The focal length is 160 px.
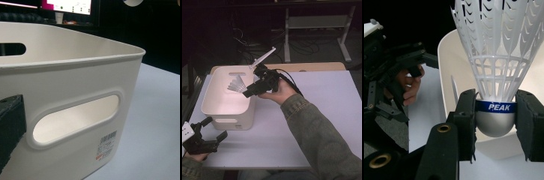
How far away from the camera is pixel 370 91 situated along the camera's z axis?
0.242 m

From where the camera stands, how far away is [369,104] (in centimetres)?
22.8

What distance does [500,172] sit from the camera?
0.851ft

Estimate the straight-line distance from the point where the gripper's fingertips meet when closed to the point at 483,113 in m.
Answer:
0.031

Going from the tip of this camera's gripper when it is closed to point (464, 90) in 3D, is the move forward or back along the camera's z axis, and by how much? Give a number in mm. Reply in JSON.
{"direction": "forward", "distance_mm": 184}

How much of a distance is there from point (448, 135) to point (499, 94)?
0.099 ft

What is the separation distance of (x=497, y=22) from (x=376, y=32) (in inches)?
9.21

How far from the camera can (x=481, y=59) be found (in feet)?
0.236

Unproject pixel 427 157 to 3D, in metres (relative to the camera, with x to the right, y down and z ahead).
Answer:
(-0.008, 0.022, 0.054)

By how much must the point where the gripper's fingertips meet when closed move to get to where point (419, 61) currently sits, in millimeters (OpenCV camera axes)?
(-81, -54, 171)

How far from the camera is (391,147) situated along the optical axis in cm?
58.7

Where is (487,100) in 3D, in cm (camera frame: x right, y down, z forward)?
(1.6, 0.5, 7.9)

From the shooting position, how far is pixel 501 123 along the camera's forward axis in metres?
0.079

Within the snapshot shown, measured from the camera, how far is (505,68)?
70 millimetres

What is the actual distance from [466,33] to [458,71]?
8.40 inches

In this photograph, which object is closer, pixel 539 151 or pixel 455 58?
pixel 539 151

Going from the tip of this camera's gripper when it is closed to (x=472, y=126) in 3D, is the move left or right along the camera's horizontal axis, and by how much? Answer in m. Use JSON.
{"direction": "left", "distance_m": 0.018}

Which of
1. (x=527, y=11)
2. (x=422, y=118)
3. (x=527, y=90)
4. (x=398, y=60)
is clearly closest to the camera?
(x=527, y=11)

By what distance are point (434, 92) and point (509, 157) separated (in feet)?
0.729

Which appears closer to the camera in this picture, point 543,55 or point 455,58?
point 455,58

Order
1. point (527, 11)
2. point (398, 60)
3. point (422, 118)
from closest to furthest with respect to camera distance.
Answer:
point (527, 11), point (398, 60), point (422, 118)

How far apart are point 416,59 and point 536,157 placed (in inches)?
9.57

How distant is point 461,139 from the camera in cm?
7.3

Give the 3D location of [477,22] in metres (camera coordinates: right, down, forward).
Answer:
(0.010, -0.028, 0.067)

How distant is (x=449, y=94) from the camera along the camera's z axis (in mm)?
209

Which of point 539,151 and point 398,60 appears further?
point 398,60

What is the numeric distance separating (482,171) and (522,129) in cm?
22.8
